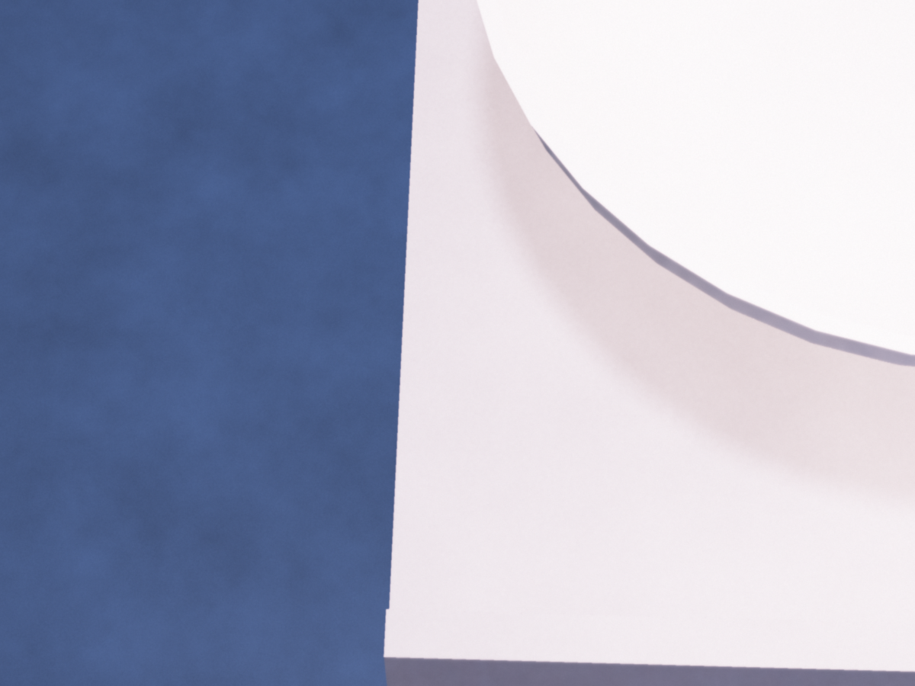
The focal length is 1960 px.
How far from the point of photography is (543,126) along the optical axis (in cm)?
32.3

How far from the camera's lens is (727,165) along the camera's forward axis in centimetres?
37.2

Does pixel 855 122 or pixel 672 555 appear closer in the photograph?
pixel 672 555

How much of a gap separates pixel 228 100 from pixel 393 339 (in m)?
0.17

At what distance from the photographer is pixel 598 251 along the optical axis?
0.37 m

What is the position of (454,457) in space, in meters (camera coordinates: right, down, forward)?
(-0.001, 0.020, 0.348)

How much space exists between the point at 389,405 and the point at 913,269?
637mm

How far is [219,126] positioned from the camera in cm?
106.4

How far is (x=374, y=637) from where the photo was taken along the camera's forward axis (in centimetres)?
92.7

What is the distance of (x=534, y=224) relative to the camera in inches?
14.61

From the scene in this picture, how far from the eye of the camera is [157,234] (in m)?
1.03

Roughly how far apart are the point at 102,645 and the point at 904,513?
0.64 meters

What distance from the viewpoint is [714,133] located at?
375 millimetres

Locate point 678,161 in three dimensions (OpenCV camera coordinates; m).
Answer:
(0.041, -0.034, 0.368)

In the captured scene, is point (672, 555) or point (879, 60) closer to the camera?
point (672, 555)

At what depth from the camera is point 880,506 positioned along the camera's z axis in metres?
0.34

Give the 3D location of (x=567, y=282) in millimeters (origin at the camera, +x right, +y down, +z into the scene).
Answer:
(21, -11, 365)

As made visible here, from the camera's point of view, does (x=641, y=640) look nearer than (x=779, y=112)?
Yes

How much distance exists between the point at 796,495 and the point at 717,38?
9.6 cm

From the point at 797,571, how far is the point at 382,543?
0.62 metres

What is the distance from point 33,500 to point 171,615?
0.09m
